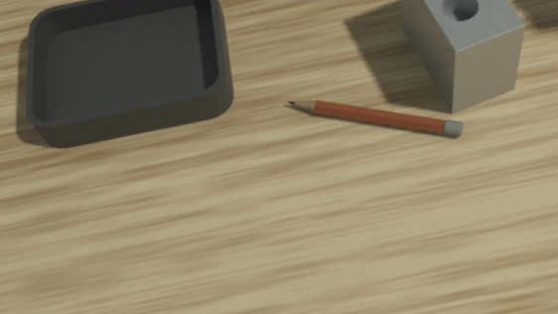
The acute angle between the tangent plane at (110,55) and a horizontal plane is 0 deg.
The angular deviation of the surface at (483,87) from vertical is 0 deg.
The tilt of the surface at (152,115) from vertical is 0 deg.
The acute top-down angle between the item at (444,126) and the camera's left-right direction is 17 deg.
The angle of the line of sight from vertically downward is 32 deg.
